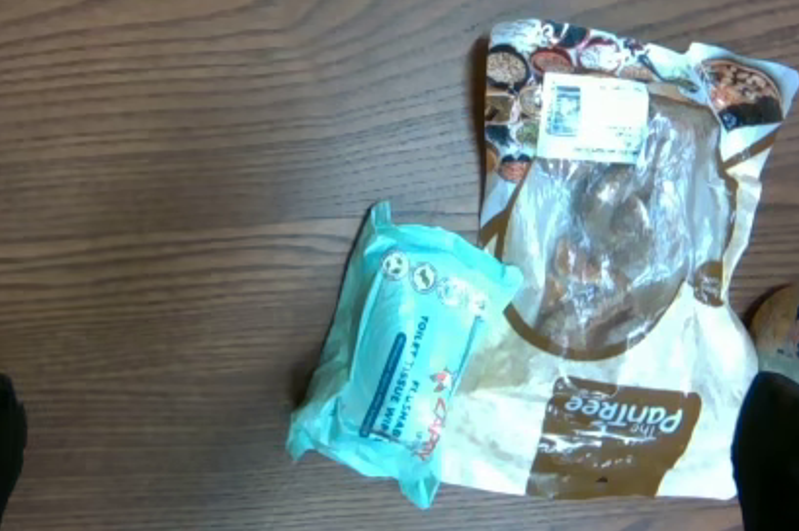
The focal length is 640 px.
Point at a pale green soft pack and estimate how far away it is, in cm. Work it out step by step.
Pixel: (424, 285)
Edges: (355, 467), (450, 232)
Span in the image = sqrt((450 - 355)**2 + (467 - 232)**2) = 253 px
Real span ~ 11.6 cm
Distance from the camera = focal length * real span / span in the image = 640 * 11.6 / 253 = 29.3 cm
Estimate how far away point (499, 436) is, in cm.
29.5
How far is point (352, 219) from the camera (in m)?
0.318
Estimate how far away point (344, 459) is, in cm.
28.9
